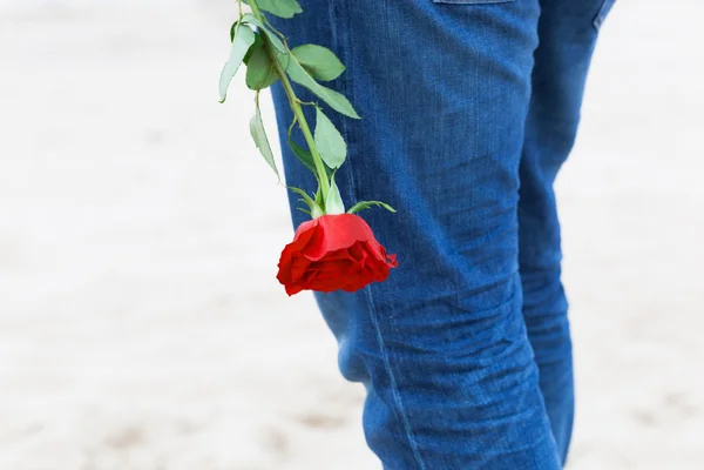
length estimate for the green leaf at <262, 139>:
6.3 cm
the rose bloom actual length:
8.2 cm
